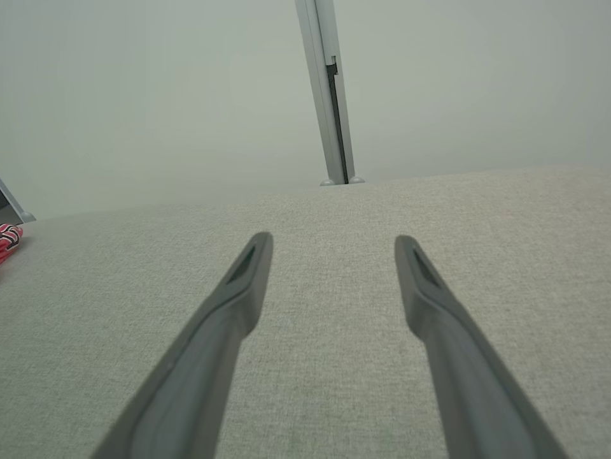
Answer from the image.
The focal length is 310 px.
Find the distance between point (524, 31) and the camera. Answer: About 49.3 cm.
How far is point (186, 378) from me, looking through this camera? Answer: Maybe 6.2 cm.
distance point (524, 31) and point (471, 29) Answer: Close to 9.0 cm.
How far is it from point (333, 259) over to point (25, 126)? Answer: Roughly 99.2 cm in a straight line.
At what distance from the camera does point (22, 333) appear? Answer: About 29.3 cm from the camera.
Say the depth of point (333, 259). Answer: It's 28.2 cm away.
